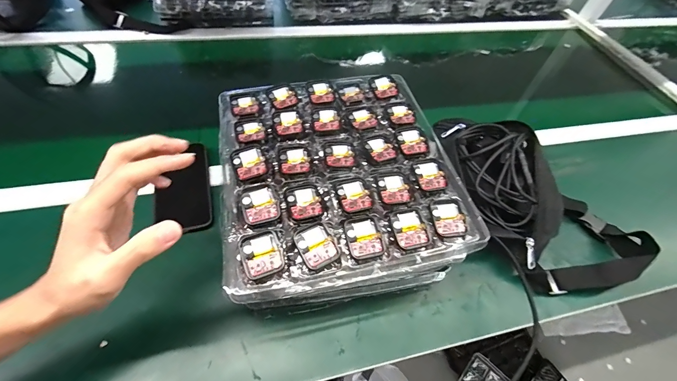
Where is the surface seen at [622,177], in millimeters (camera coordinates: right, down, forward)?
(560, -26, 610)

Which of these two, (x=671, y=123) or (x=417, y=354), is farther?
(x=671, y=123)

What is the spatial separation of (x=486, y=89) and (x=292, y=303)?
3.943ft

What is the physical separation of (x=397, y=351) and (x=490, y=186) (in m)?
0.27

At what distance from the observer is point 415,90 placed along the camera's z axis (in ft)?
4.31

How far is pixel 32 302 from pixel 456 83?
1367 millimetres

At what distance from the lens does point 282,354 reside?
373 mm

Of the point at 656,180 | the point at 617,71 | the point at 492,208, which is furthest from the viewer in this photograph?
the point at 617,71

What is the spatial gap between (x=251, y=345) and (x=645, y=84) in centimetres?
115.2

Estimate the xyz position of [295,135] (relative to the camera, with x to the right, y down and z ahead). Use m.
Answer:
(-0.053, -0.069, 0.384)

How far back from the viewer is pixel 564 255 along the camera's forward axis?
47.7cm

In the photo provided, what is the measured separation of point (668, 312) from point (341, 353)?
1487mm

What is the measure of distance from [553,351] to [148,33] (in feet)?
5.26

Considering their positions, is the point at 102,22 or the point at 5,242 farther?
the point at 102,22

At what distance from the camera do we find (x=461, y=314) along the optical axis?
421 mm

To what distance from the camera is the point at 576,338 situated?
1.12 meters

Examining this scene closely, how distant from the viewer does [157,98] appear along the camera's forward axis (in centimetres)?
81.2

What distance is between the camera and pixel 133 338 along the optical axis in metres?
0.38

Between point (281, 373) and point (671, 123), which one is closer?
point (281, 373)

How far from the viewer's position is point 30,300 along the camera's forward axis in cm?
24.7

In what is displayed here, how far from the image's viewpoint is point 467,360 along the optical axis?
1.00 meters

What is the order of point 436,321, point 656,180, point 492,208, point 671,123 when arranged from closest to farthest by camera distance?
point 436,321 → point 492,208 → point 656,180 → point 671,123

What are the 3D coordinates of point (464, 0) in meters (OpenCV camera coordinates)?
(0.351, -0.531, 0.863)
